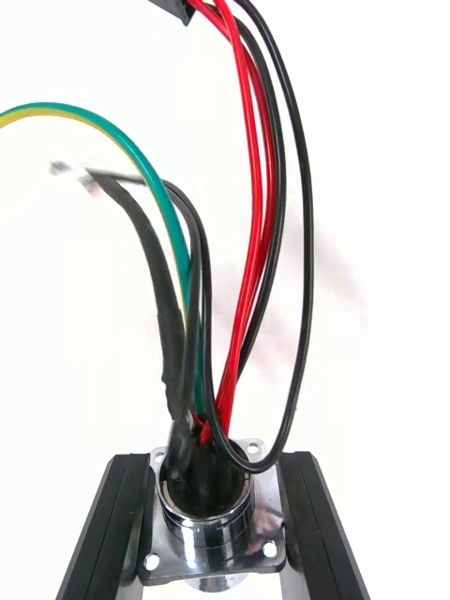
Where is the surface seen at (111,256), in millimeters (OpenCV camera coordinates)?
(-51, -19, 169)

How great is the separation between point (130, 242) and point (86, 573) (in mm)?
127

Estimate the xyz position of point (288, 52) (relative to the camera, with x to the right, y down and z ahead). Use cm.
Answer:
(3.1, -11.4, 16.9)

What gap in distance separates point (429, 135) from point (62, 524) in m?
0.244

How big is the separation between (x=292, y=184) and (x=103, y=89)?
0.326 ft

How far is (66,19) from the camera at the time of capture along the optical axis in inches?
6.85

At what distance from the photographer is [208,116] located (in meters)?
0.169

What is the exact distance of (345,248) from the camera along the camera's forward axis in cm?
16.5

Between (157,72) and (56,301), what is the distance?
0.117m

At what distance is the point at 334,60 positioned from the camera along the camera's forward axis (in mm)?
168

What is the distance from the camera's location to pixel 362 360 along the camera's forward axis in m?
0.163

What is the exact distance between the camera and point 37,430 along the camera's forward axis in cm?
16.9

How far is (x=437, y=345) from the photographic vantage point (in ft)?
0.530

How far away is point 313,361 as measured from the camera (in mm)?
164

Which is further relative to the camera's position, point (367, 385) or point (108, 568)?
point (367, 385)

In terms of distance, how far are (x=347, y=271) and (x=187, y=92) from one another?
0.363 feet

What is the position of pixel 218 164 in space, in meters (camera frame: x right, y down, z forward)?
(-0.001, -0.062, 0.168)

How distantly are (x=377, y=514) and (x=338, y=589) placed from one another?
0.368ft

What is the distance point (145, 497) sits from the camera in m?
0.095

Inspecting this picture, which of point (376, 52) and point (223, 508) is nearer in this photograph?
point (223, 508)
